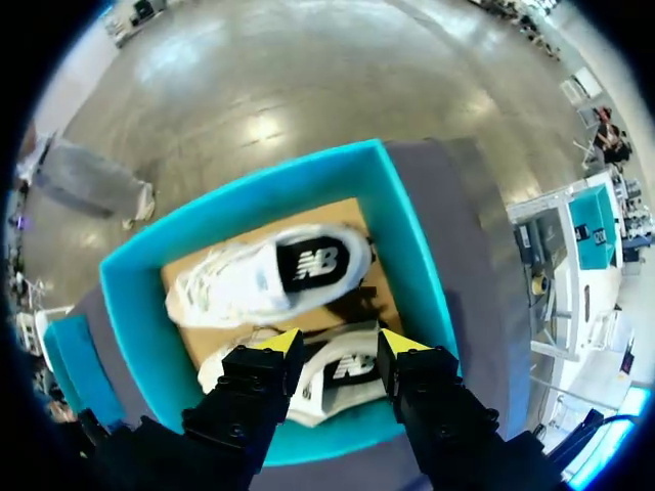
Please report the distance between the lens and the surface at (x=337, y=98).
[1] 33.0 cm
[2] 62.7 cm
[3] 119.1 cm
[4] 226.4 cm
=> 3
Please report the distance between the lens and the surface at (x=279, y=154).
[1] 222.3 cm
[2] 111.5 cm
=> 2
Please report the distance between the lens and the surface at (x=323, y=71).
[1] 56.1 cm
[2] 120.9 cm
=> 2
